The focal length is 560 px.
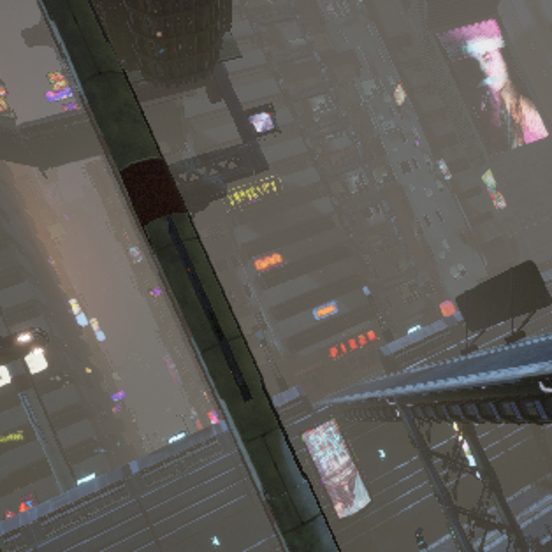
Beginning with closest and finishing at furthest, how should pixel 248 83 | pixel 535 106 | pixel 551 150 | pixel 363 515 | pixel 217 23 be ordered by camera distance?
pixel 217 23, pixel 363 515, pixel 248 83, pixel 551 150, pixel 535 106

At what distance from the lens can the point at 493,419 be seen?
57.8 feet

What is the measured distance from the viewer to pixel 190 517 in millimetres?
35873

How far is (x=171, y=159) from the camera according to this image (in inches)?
2166

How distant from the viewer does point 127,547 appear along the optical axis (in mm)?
35175

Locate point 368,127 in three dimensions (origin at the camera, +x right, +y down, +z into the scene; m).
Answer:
(9.83, -14.98, 58.21)

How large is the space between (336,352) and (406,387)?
1098 inches

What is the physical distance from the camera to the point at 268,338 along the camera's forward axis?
170 feet

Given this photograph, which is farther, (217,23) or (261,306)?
(261,306)

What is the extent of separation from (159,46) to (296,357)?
30280 millimetres

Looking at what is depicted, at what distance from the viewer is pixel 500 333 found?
134 ft

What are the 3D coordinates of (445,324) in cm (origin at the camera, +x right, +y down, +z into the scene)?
(1310, 373, 4133)

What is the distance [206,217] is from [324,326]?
579 inches

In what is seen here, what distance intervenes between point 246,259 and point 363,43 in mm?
26481

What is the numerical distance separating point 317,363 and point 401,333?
29.1ft

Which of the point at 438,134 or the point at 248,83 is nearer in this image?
the point at 248,83

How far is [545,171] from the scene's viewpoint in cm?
5754

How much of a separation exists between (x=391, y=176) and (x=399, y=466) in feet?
101

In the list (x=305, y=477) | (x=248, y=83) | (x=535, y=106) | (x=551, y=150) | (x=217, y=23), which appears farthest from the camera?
(x=535, y=106)

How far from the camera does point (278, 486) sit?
1005 centimetres

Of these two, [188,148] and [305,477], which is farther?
[188,148]

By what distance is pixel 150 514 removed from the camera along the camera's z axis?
35759mm

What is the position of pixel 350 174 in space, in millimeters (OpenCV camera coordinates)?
(7813, -9870, 56575)
